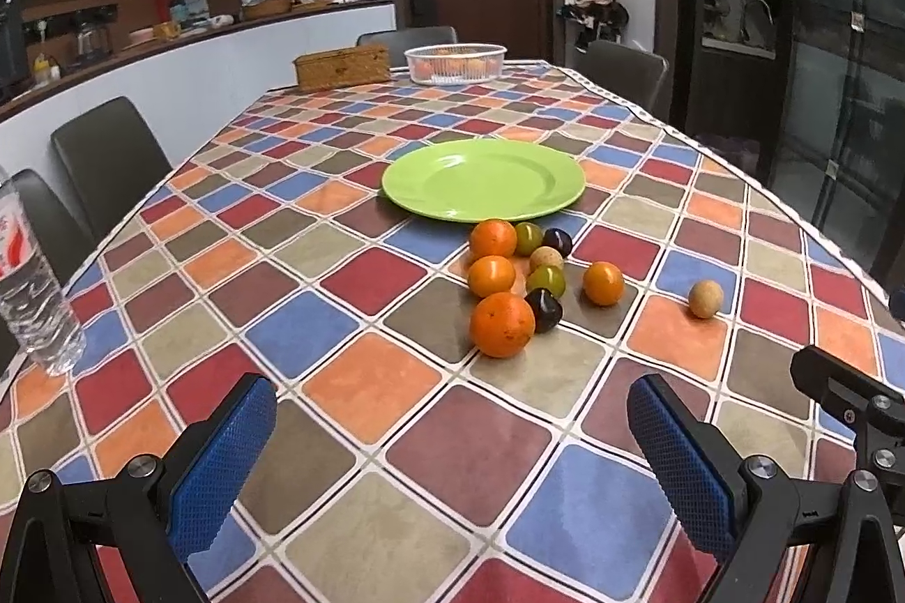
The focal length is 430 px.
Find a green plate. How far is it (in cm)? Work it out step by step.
Position in the image: (462, 179)
Endpoints: (382, 184), (583, 176)
Apparent span = √((583 - 382)² + (184 - 176)²) = 201 px
Actual span ≈ 21.7 cm
Distance = focal length × actual span / apparent span = 430 × 21.7 / 201 = 46.4 cm
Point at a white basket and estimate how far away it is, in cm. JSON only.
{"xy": [470, 62], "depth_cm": 95.0}
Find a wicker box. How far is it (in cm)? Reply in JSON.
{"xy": [353, 65], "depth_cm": 102.3}
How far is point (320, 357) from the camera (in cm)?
27.2
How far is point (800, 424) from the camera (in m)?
0.188
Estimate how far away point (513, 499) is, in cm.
18.4
